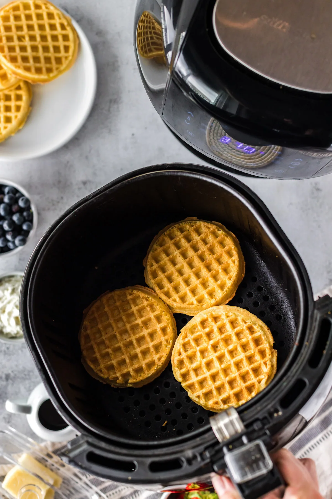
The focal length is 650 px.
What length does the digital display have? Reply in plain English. The real-world length of the digital display comes to approximately 3.7 cm.
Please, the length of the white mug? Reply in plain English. The actual length of the white mug is close to 8.1 cm.
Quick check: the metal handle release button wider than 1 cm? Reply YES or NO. YES
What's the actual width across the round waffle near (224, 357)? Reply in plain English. The breadth of the round waffle near (224, 357) is about 10.3 cm.
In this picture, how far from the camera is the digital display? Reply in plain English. The digital display appears at a camera distance of 52.8 cm.
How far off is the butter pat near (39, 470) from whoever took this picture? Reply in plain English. The butter pat near (39, 470) lies at roughly 73.8 cm from the camera.
